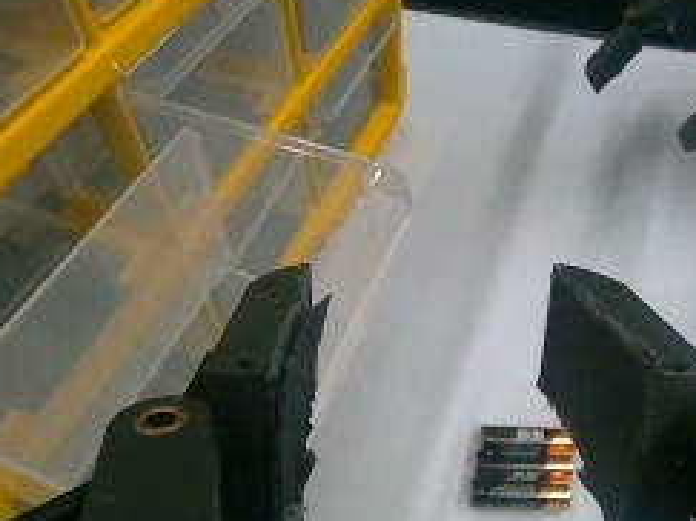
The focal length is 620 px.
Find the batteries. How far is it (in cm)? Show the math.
Pixel: (522, 465)
Edge pixels: (524, 427), (524, 505)
Size in pixels = 505 - 427 = 78 px
True size ~ 3.9 cm
Depth = focal length * true size / size in pixels = 620 * 3.9 / 78 = 31.0 cm
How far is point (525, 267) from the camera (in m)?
0.413
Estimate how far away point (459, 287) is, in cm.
40.4
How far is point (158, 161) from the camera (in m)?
0.196
